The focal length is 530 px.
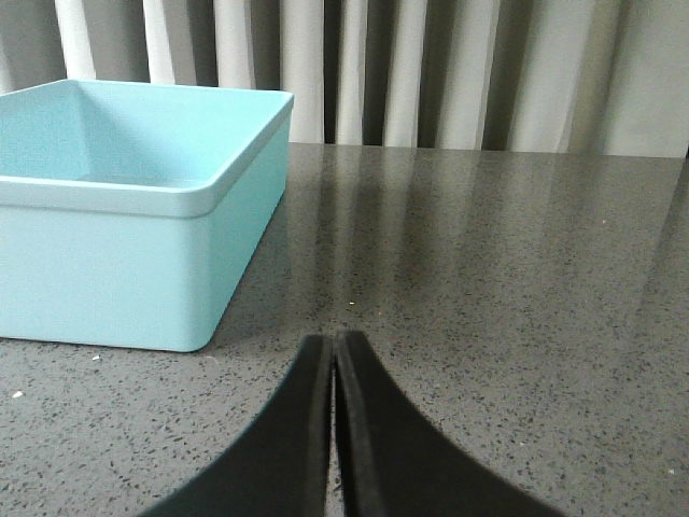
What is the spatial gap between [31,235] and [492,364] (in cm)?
26.3

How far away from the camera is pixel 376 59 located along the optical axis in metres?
0.722

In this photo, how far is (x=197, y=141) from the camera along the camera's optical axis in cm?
55.5

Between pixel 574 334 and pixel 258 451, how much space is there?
325 millimetres

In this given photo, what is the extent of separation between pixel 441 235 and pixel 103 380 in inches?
11.84

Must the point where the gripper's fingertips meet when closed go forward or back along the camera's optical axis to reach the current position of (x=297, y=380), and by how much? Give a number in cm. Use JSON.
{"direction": "back", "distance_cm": 2.5}

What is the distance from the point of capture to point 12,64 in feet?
2.402

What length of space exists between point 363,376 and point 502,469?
191 millimetres

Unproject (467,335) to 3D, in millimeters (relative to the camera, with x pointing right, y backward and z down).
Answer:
(79, -343, 64)

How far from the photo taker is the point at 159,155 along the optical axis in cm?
56.4

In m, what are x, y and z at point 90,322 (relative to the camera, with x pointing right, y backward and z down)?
(-0.143, -0.302, 0.048)

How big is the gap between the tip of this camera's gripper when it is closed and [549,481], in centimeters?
17.7

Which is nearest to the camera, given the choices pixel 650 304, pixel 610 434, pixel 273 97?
pixel 610 434

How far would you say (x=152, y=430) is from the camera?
0.260 meters

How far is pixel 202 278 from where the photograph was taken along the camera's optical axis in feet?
0.979

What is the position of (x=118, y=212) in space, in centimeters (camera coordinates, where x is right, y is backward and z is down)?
(-11.3, -26.6, -1.2)

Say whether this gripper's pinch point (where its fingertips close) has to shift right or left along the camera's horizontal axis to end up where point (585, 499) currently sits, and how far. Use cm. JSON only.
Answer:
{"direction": "right", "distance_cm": 10.7}

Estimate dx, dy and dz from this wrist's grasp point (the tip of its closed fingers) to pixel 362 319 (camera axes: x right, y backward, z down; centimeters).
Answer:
(1.2, -23.7, 2.2)

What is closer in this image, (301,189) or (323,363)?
(323,363)

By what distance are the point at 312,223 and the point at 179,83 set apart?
0.362 m

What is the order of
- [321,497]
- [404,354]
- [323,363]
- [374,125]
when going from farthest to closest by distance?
1. [374,125]
2. [404,354]
3. [323,363]
4. [321,497]

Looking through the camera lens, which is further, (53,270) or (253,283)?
(253,283)

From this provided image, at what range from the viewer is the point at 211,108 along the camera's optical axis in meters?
0.539

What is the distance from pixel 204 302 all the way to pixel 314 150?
423 millimetres

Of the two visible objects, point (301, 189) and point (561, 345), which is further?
point (301, 189)

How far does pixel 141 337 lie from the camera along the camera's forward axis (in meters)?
0.307

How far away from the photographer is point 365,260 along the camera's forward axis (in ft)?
1.407
